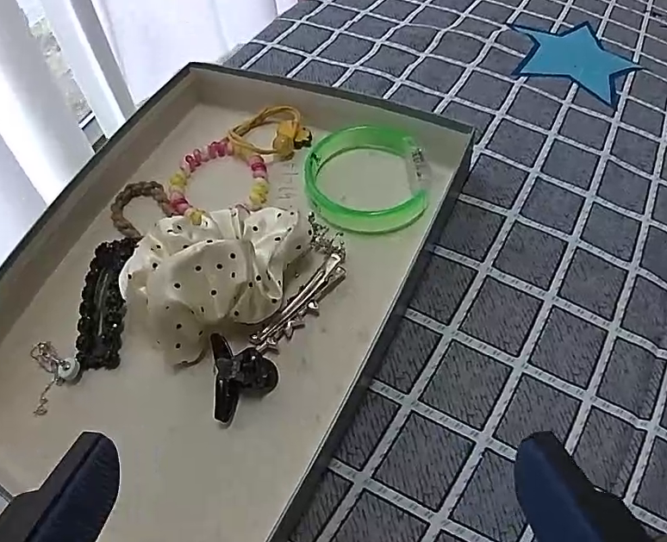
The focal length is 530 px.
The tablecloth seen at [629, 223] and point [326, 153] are 19.5 cm apart.
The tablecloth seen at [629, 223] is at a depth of 29.1 cm.
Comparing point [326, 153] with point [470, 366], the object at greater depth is point [326, 153].
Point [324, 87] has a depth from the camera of 32.8 cm.
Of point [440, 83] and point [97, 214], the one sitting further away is point [440, 83].
